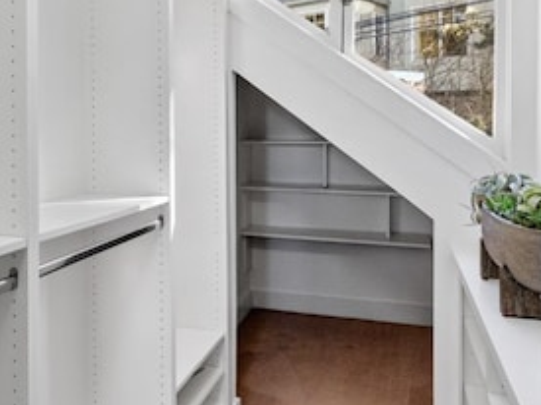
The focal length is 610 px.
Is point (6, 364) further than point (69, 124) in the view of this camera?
No

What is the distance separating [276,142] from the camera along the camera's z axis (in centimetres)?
435

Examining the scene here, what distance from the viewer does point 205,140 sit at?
9.06ft

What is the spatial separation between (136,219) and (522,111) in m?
2.09

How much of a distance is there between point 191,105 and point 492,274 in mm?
1405

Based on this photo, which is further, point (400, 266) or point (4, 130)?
point (400, 266)

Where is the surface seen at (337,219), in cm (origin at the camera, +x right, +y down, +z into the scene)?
(45, 10, 441)

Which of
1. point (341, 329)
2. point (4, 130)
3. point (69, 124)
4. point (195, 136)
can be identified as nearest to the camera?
point (4, 130)

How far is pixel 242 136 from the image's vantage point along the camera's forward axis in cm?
437

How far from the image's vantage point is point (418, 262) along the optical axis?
4417mm

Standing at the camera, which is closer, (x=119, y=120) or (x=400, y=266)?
(x=119, y=120)

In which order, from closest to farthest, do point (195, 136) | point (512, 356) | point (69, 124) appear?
point (512, 356), point (69, 124), point (195, 136)

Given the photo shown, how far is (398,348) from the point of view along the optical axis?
399cm

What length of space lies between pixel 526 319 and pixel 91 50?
1.65 meters

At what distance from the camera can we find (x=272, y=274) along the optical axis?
463cm

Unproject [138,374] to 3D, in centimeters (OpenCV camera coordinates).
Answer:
(-47, 59, 219)

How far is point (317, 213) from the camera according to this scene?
14.5 feet

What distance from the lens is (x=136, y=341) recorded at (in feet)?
7.16

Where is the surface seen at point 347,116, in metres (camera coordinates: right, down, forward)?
(0.35, -0.42, 2.94)

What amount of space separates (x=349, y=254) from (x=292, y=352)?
2.99 feet

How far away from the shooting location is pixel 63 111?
201cm

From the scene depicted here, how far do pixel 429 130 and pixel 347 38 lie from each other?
2.81ft

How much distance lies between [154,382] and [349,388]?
4.93 ft
